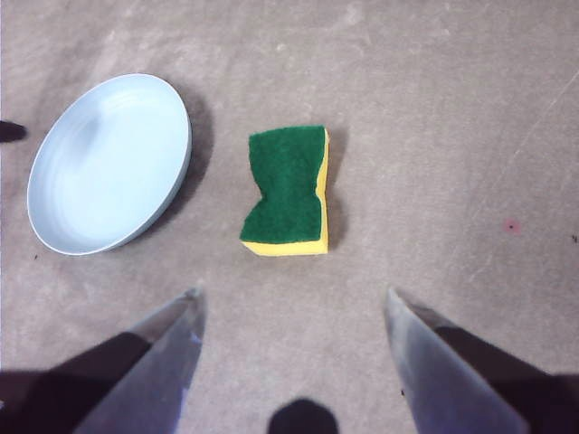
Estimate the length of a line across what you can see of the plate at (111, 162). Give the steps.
True span ≈ 19.3 cm
Edges: (38, 237), (178, 97)
Span in pixels = √((178 − 38)² + (237 − 97)²) = 198 px
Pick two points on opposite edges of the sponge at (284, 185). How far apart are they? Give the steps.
True span ≈ 10.3 cm
Edges: (283, 255), (285, 128)
Span in pixels = √((285 − 283)² + (255 − 128)²) = 127 px
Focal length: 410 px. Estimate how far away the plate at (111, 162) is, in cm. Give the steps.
Distance = focal length × true span / span in pixels = 410 × 19.3 / 198 = 40.0 cm
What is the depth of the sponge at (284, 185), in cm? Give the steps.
Distance = focal length × true span / span in pixels = 410 × 10.3 / 127 = 33.3 cm
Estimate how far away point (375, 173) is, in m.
0.329
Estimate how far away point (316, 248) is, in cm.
30.5
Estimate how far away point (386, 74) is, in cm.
35.6
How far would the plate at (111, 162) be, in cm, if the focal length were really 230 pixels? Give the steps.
Distance = focal length × true span / span in pixels = 230 × 19.3 / 198 = 22.4 cm
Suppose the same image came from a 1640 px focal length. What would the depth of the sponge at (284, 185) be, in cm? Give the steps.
Distance = focal length × true span / span in pixels = 1640 × 10.3 / 127 = 133.0 cm
